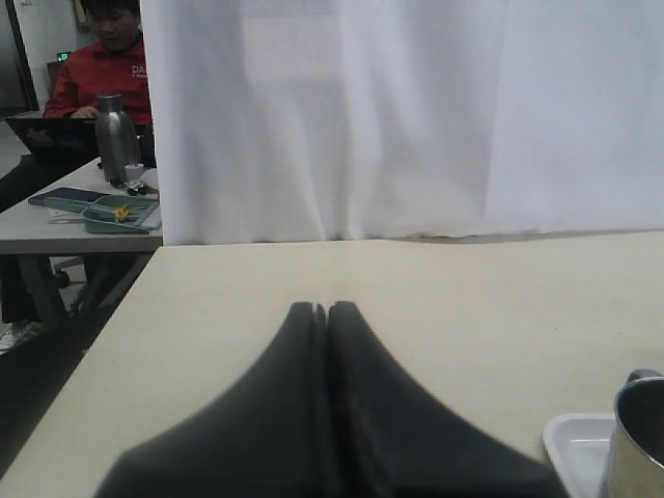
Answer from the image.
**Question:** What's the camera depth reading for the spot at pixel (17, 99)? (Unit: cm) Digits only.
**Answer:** 401.8

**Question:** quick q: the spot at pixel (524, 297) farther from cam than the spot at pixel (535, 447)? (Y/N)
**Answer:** Y

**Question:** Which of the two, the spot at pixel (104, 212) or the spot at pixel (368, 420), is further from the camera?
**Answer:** spot at pixel (104, 212)

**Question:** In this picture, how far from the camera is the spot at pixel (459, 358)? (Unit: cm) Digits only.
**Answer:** 45.5

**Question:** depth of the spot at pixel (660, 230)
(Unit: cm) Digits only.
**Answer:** 68.1

